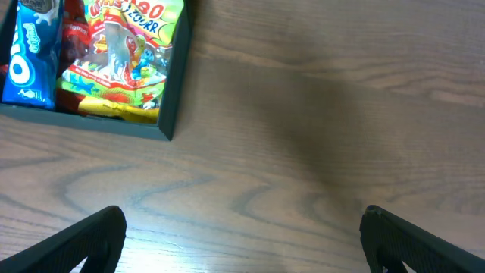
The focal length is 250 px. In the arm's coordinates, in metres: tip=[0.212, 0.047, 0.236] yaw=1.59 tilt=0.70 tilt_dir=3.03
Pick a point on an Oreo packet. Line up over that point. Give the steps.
Oreo packet: pixel (29, 87)
Where the gripper would land: (221, 208)
Error right in the picture ≈ -0.213 m
Error up in the picture ≈ 0.125 m
Picture right, in the arm's axes = (cos(yaw), sin(yaw)) = (cos(1.59), sin(1.59)) = (-0.019, 1.000)
Picture up, in the arm's axes = (-sin(yaw), cos(yaw)) = (-1.000, -0.019)
Move = error right · picture right + error up · picture up = -0.213 · (-0.019, 1.000) + 0.125 · (-1.000, -0.019) = (-0.121, -0.215) m
Target = tip + move = (0.212, 0.047) + (-0.121, -0.215) = (0.091, -0.168) m
Length of the move = √((-0.121)² + (-0.215)²) = 0.247 m
Lined up before the move (within 0.02 m)? 0.247 ≥ 0.02, so no
